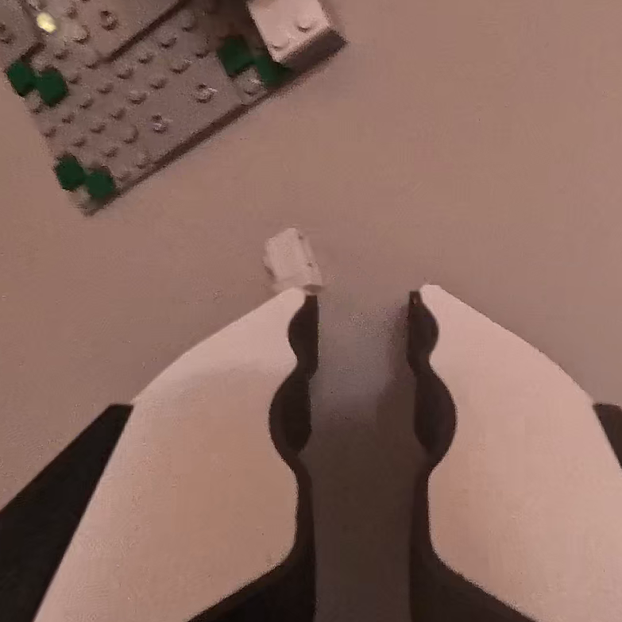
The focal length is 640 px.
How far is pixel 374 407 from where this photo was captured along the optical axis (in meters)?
0.154

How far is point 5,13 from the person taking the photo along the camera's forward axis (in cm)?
19.8

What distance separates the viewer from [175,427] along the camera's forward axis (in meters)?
0.092

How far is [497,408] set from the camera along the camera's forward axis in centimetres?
9.2

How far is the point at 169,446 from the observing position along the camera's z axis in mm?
88

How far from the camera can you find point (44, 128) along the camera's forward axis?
0.704ft
